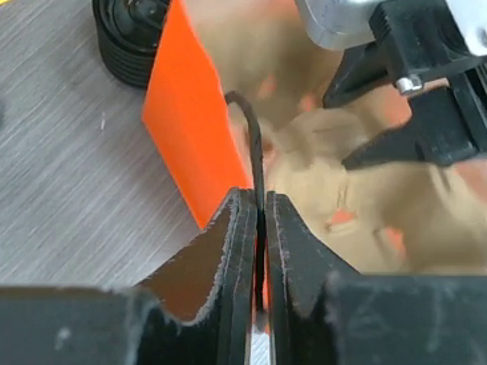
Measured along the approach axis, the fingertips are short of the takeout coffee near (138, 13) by 26.4 cm.
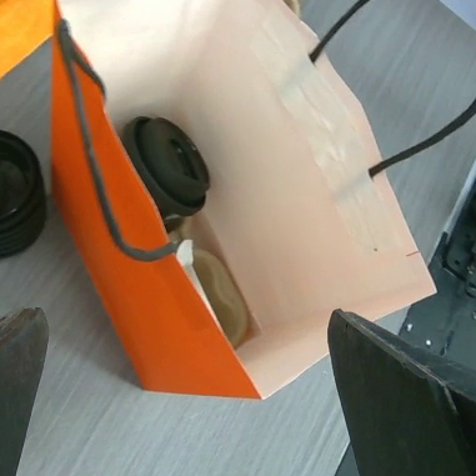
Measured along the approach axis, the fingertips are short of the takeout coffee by 20.6 cm.
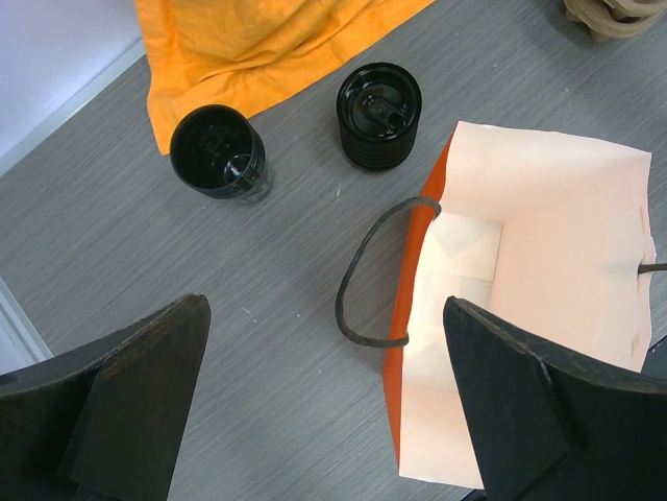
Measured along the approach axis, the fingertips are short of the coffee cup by 31.5 cm.
